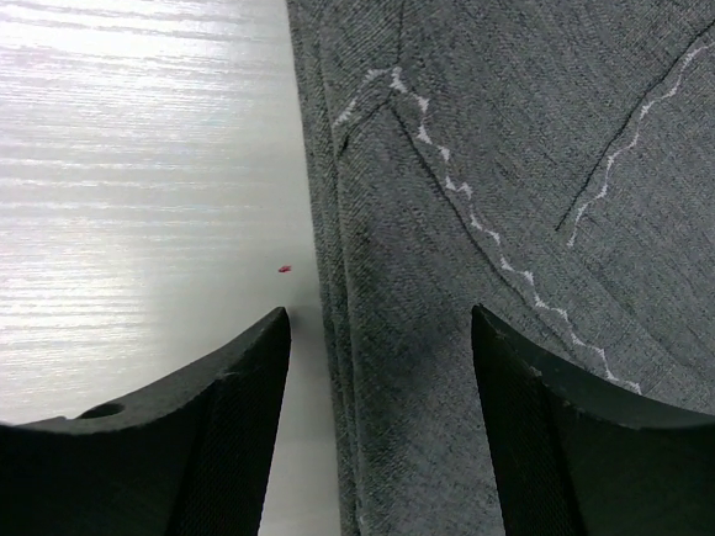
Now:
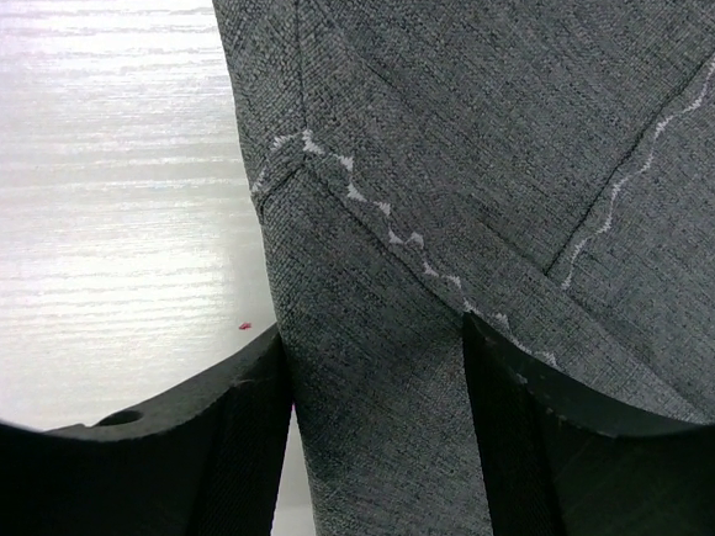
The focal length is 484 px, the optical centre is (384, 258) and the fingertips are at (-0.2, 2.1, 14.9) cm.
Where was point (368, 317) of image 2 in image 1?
[423, 259]
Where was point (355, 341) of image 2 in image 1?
[414, 280]
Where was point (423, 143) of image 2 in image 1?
[480, 98]
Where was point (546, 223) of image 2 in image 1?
[554, 188]
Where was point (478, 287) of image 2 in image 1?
[514, 244]
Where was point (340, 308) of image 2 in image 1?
[404, 245]
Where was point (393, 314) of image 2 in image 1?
[443, 261]
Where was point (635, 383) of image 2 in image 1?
[630, 337]
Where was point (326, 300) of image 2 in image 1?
[395, 233]
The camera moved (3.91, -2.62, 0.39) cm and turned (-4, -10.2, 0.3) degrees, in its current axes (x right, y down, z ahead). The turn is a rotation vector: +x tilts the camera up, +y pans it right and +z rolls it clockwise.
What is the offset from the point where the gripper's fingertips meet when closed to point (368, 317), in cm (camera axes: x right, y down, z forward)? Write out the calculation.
In image 1: (423, 259)
Lens distortion: small
With the camera's turn undone = (423, 259) rotated by (4, 10.2, -0.3) degrees = (512, 224)
Shift in x = 512 - 368 = 144 px
Pixels from centre = 512 - 384 = 128 px
Depth = (focal length * move right - pixels from centre * move ahead) / shift = (484 * 3.91 - 128 * 0.39) / 144 = (1892.44 - 49.92) / 144 = 1842.52 / 144 = 12.8 cm
Right of the camera = (x - centre x) * depth / focal length = (368 - 384) * 12.8 / 484 = -0.4 cm
Down from the camera = (y - centre y) * depth / focal length = (317 - 258) * 12.8 / 484 = 1.6 cm
Offset = (right, down, depth) - fingertips = (-0.4, 1.6, 12.8) - (-0.2, 2.1, 14.9) = (-0.2, -0.5, -2.1) cm
If I closed now, would that point be between the fingertips? no
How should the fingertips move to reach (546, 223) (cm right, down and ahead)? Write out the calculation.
In image 1: (554, 188)
Lens distortion: small
With the camera's turn undone = (554, 188) rotated by (4, 10.2, -0.3) degrees = (661, 144)
Shift in x = 661 - 546 = 115 px
Pixels from centre = 661 - 384 = 277 px
Depth = (focal length * move right - pixels from centre * move ahead) / shift = (484 * 3.91 - 277 * 0.39) / 115 = (1892.44 - 108.03) / 115 = 1784.41 / 115 = 15.5 cm
Right of the camera = (x - centre x) * depth / focal length = (546 - 384) * 15.5 / 484 = 5.2 cm
Down from the camera = (y - centre y) * depth / focal length = (223 - 258) * 15.5 / 484 = -1.1 cm
Offset = (right, down, depth) - fingertips = (5.2, -1.1, 15.5) - (-0.2, 2.1, 14.9) = (5.4, -3.2, 0.6) cm
If I closed now, would that point be between the fingertips? no
